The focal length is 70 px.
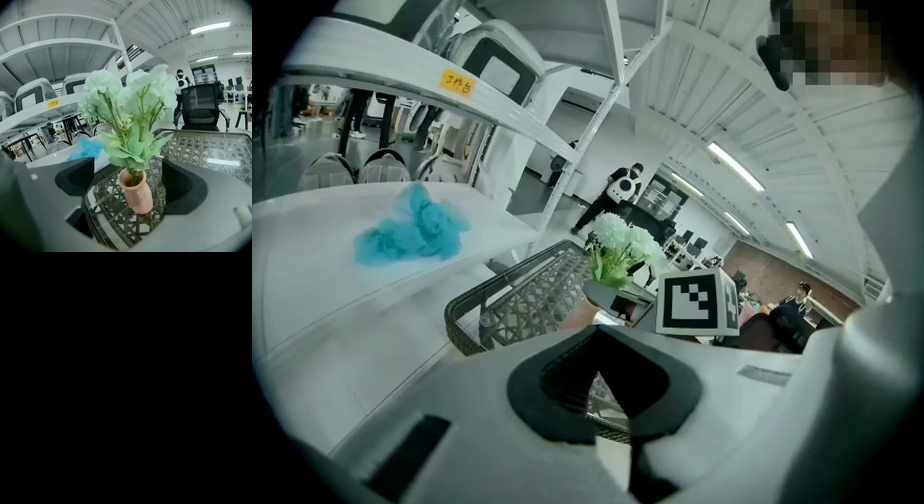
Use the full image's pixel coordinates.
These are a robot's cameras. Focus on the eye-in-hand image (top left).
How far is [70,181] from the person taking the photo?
0.042 m

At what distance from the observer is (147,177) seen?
23.4 centimetres

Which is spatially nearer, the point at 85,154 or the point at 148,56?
the point at 85,154

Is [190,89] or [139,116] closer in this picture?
[139,116]

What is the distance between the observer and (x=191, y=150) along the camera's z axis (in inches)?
10.57

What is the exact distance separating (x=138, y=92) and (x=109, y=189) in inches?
12.08

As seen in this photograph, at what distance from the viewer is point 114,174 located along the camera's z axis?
28.3 cm

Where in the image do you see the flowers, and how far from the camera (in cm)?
(127, 99), 7.6 cm

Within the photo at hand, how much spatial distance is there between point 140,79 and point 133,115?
0.039m

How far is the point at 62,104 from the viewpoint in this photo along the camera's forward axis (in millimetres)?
289

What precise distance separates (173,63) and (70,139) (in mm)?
5102

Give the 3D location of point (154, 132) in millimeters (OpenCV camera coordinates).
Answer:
(213, 47, 540)

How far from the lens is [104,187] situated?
0.742ft

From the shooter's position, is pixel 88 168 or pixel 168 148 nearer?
pixel 88 168

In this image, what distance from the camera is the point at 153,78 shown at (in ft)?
0.206

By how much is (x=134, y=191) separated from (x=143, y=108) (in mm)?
122

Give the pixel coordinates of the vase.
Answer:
[138,194]

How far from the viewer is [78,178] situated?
52 millimetres

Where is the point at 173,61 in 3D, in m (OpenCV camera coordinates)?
(2.320, -3.156, 2.523)
